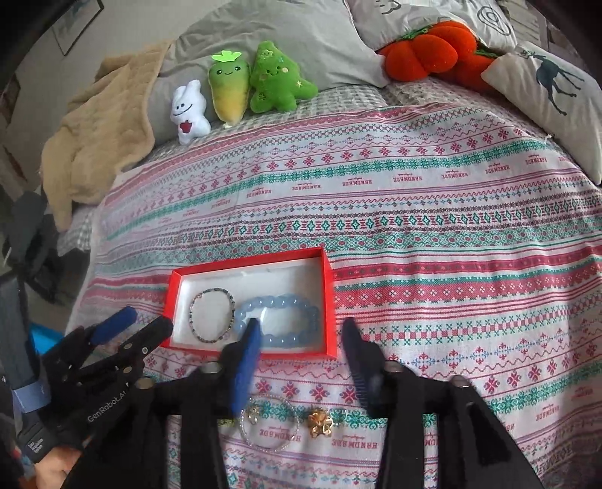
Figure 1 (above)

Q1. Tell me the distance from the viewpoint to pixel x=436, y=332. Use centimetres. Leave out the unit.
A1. 18.5

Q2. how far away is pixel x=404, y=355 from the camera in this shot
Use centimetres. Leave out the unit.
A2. 18.3

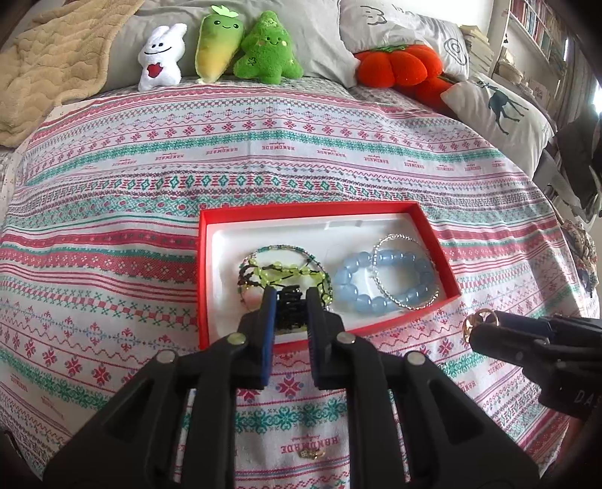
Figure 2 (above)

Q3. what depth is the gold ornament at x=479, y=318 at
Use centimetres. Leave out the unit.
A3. 10.7

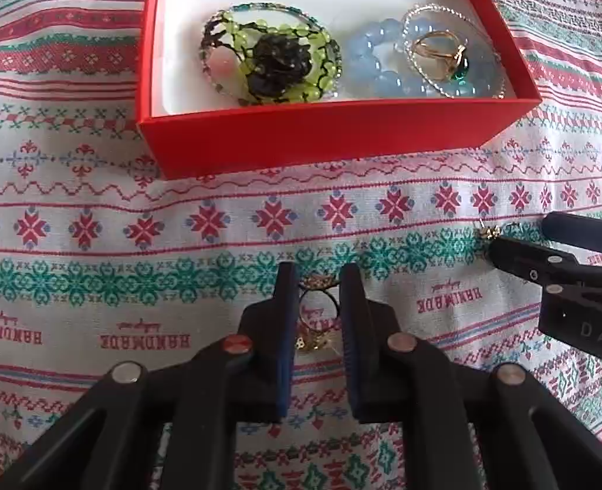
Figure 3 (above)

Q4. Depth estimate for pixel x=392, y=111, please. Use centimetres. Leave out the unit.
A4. 12.6

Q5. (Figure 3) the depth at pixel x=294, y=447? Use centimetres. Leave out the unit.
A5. 13.1

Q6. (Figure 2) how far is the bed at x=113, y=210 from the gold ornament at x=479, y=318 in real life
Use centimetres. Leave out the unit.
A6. 31.5

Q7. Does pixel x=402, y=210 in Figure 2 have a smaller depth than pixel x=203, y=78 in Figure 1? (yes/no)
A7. yes

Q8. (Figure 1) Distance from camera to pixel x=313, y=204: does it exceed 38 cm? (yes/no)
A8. no

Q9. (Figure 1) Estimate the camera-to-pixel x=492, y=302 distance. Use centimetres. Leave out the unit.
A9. 17.7

